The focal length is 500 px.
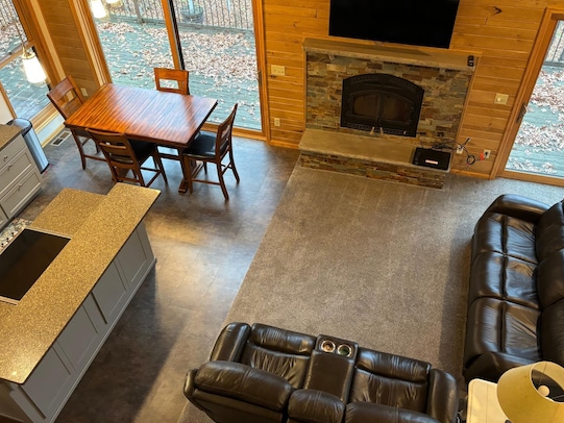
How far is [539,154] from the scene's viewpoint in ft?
18.7

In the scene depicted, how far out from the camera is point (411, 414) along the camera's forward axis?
9.35 ft

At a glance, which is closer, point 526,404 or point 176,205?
point 526,404

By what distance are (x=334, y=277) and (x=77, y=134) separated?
11.0ft

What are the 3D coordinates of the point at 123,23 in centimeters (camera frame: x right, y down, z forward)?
(-208, -247, 659)

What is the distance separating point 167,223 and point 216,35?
252 cm

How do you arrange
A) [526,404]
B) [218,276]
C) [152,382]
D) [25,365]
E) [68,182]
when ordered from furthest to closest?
1. [68,182]
2. [218,276]
3. [152,382]
4. [25,365]
5. [526,404]

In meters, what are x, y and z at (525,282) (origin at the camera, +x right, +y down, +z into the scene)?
(2.00, 0.59, 4.07)

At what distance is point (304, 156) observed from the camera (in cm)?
584

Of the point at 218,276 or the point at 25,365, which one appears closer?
the point at 25,365

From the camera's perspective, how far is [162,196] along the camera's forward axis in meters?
5.71

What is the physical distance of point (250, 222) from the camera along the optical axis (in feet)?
17.6

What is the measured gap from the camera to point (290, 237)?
5.12 m

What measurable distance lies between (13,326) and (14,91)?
402 centimetres

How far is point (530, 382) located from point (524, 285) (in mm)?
2092

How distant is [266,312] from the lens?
445 cm

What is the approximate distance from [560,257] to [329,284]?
1.93 meters

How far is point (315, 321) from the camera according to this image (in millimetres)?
4362

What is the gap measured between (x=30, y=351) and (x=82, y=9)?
4410mm

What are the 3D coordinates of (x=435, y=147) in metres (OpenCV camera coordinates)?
(1.71, -0.71, 5.55)

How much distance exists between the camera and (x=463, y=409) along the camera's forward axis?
3521 mm

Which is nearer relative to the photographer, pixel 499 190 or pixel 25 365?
pixel 25 365

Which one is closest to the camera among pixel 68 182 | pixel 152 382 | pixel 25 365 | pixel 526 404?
pixel 526 404
